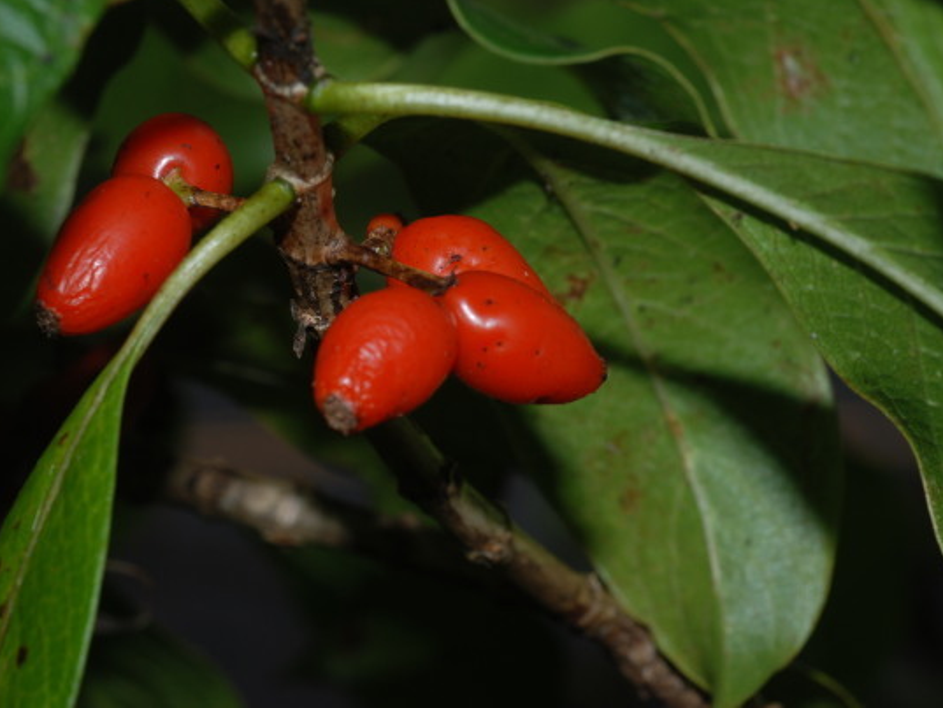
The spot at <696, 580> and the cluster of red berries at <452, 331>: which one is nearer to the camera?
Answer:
The cluster of red berries at <452, 331>.
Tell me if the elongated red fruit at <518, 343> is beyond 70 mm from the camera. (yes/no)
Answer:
Yes.
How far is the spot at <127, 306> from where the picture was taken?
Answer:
149 mm.
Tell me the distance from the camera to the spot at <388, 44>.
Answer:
197 mm.
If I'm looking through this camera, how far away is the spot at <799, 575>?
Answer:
181 mm.
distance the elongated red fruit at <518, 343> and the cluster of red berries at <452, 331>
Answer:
5 mm.
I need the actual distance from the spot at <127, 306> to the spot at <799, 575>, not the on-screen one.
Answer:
68 mm.
